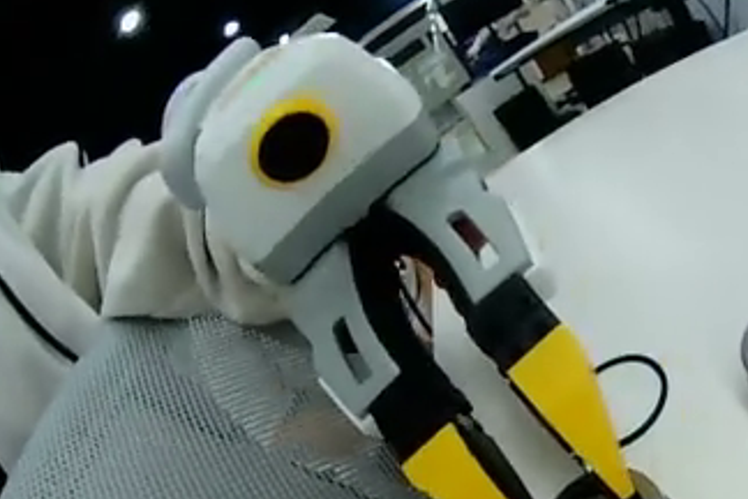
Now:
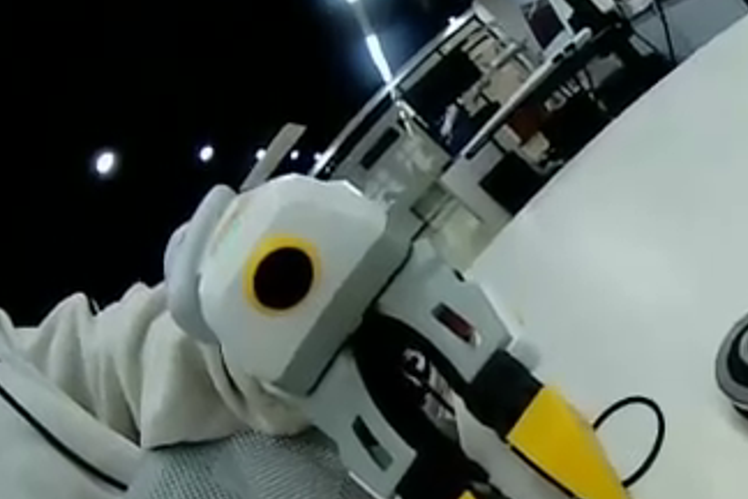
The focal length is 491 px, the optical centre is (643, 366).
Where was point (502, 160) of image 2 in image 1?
[520, 93]
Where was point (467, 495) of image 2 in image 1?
[449, 427]
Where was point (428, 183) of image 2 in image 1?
[442, 100]
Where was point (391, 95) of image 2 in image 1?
[426, 7]
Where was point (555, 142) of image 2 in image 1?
[579, 85]
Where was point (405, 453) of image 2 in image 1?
[386, 369]
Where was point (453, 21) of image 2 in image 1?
out of view
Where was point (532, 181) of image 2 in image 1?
[548, 119]
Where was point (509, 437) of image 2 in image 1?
[509, 372]
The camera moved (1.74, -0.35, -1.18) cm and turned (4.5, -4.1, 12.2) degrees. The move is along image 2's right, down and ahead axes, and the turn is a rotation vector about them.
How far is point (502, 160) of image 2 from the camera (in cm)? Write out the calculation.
In image 1: (520, 93)
Lens distortion: too large to triangulate
Depth by eye ≈ 327.7 cm
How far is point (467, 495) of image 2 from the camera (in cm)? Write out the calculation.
In image 1: (449, 427)
Lens distortion: too large to triangulate
Depth by eye ≈ 14.4 cm
